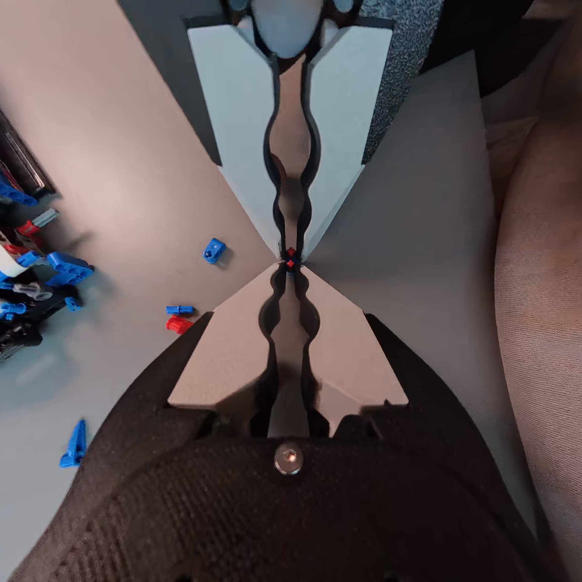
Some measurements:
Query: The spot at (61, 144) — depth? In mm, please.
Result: Roughly 171 mm.
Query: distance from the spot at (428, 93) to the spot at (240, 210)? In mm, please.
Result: Close to 163 mm.
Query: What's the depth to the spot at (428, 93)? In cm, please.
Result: Roughly 17.9 cm from the viewpoint.
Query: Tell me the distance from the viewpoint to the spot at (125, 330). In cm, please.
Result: 15.2 cm.
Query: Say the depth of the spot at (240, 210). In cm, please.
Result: I'd say 16.5 cm.
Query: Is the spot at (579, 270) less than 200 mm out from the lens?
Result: Yep.
